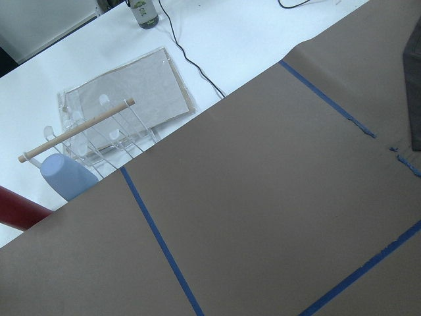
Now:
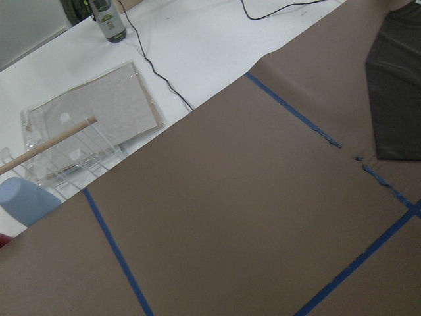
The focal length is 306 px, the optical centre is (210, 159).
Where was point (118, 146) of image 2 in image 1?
[151, 129]
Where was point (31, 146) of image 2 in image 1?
[68, 126]
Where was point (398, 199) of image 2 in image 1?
out of view
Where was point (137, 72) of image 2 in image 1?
[169, 58]
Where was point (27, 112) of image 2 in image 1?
[63, 94]
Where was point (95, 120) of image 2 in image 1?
[133, 102]
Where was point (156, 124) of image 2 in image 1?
[187, 109]
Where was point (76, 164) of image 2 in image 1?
[111, 145]
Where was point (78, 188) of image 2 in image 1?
[114, 167]
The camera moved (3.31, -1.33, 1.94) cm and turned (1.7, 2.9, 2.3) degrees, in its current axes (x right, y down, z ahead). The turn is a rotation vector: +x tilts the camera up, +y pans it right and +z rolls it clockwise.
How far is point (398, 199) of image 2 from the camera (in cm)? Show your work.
In image 1: out of view, so can't triangulate
Depth: about 46.9 cm
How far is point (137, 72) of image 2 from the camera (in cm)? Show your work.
In image 1: (169, 58)
Lens distortion: small
Without the rotation = (169, 58) rotated by (-1.7, -2.9, -2.3) degrees = (150, 69)
Parallax in x = 150 - 137 = 13 px
Pixels from centre = 150 - 210 = -60 px
Depth = (focal length * move right - pixels from centre * move ahead) / parallax = (306 * 3.31 - (-60) * 1.94) / 13 = (1012.86 - (-116.4)) / 13 = 1129.26 / 13 = 86.9 cm
